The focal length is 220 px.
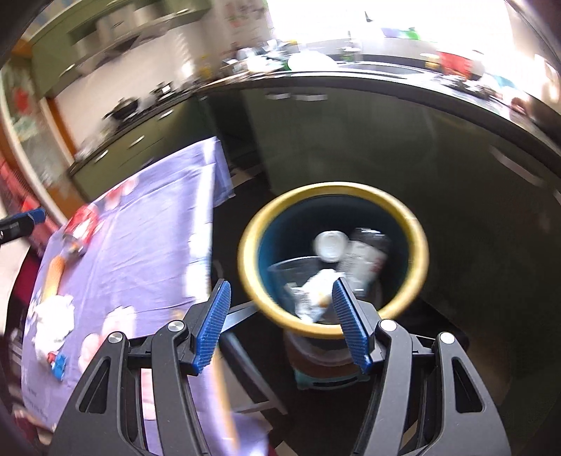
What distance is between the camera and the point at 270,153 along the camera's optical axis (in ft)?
3.52

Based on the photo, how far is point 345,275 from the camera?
0.28 m

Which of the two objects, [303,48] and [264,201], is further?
[264,201]

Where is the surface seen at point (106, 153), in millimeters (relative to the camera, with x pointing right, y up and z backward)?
(-1407, 642, -1262)

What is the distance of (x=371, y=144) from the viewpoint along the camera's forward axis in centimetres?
52.6

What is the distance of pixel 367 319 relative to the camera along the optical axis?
0.265ft

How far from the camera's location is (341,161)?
68.2 centimetres

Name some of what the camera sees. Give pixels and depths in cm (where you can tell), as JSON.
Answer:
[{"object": "can", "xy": [79, 228]}, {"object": "crumpled white paper", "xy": [54, 322]}, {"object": "white bottle", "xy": [329, 245], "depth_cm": 31.0}, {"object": "yellow-rimmed blue bin", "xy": [252, 245], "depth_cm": 28.1}]

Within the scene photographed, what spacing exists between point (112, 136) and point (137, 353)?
2013mm

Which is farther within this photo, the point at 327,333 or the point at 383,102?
the point at 383,102

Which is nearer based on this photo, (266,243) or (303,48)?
(266,243)

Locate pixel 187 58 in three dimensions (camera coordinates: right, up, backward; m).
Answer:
(-0.950, 1.810, -1.560)

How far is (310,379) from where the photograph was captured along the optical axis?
18.36 inches

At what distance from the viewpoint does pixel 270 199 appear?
139.7cm

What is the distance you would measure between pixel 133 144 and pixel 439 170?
1952 millimetres

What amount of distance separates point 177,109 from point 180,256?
177.8 cm

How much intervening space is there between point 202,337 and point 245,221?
1258 mm

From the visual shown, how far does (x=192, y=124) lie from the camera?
1608mm
